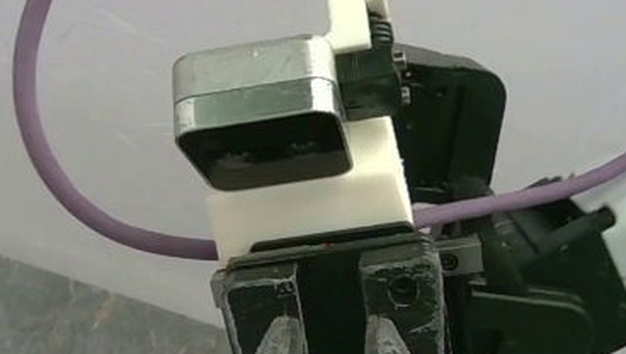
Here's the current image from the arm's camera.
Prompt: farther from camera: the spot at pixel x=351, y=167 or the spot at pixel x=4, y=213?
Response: The more distant is the spot at pixel x=4, y=213.

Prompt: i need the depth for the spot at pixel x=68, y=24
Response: Depth: 69.3 centimeters.

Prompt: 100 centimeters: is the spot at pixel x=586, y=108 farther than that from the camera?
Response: no

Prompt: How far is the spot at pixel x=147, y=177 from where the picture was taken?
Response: Roughly 71.3 centimeters from the viewpoint.

